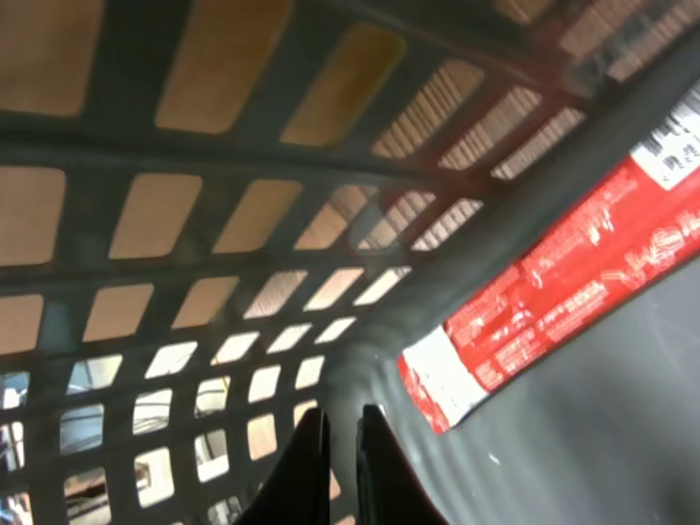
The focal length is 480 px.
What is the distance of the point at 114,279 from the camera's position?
0.097 metres

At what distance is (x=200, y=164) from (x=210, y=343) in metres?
0.079

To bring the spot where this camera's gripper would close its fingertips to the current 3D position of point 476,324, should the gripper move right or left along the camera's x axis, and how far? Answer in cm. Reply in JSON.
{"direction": "right", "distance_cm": 4.6}

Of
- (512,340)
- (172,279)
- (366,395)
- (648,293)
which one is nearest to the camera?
(172,279)

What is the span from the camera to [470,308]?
0.166 m

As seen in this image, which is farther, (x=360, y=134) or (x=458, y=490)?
(x=458, y=490)

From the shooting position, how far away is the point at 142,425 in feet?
0.525

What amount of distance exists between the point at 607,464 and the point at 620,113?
0.346 ft

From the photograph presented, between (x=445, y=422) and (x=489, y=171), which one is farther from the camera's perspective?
(x=445, y=422)

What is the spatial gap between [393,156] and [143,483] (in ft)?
0.475

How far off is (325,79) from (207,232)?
0.041 metres

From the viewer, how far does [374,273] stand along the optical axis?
0.155 m

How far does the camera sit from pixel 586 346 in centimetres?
14.8

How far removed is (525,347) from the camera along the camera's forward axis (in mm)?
155

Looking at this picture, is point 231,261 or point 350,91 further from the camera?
point 231,261

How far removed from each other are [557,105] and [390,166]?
4.2 cm

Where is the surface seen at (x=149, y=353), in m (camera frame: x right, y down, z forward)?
(-0.057, 0.026, 0.132)

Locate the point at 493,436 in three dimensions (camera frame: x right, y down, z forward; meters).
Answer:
(0.053, 0.064, 0.175)

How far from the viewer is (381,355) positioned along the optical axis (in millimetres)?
206

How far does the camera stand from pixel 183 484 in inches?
6.90

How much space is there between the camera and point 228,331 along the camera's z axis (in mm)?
145

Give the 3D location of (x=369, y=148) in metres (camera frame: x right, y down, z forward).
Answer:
(0.004, -0.023, 0.097)

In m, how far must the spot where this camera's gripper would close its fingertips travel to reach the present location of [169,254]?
0.051

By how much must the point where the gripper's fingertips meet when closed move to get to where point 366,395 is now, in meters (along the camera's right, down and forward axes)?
(0.010, 0.027, 0.122)

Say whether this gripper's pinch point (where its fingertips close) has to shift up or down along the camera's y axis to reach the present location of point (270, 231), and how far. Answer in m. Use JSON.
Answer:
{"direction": "up", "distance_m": 0.041}

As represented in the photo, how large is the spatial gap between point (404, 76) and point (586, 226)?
81 mm

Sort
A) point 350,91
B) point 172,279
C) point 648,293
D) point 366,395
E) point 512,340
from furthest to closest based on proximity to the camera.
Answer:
point 366,395
point 512,340
point 648,293
point 172,279
point 350,91
